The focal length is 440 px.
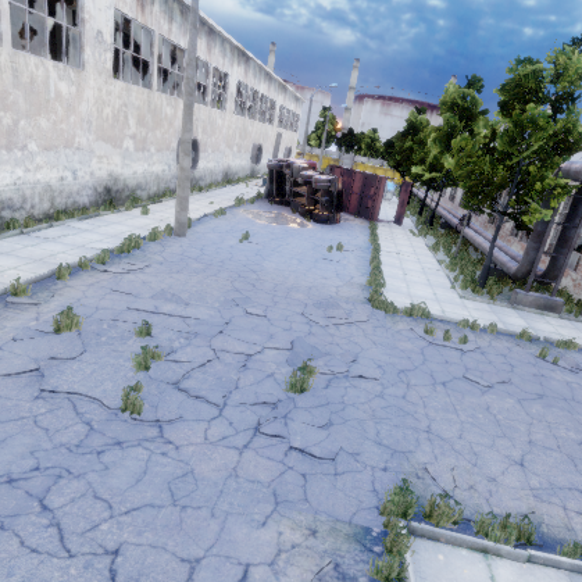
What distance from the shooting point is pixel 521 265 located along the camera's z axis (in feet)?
55.0

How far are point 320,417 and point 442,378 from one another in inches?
145

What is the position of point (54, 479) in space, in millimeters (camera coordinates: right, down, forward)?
(-2905, 2353, 5552)

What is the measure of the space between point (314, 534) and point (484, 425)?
4476mm

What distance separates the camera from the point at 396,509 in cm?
542

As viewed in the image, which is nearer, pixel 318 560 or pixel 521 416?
pixel 318 560

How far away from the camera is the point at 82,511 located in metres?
5.14

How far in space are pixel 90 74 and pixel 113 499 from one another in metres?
17.9

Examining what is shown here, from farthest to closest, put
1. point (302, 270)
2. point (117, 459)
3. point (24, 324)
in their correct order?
point (302, 270) → point (24, 324) → point (117, 459)

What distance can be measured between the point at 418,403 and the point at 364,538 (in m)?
3.77

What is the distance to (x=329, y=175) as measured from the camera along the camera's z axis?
27.4 metres

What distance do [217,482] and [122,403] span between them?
6.72 feet

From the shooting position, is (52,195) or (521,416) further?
(52,195)

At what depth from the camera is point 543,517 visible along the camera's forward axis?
232 inches

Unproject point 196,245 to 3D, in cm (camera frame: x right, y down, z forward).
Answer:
(-358, -171, 1756)

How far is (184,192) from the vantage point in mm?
17835

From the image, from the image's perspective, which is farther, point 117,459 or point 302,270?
point 302,270

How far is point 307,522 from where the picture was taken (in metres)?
5.39

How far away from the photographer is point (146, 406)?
7.15 m

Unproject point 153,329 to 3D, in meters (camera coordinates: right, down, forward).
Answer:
(-2.94, 0.87, 9.79)

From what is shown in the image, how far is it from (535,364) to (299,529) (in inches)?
351

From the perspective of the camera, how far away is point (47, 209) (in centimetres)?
1732

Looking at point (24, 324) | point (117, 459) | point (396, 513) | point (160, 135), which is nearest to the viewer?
point (396, 513)
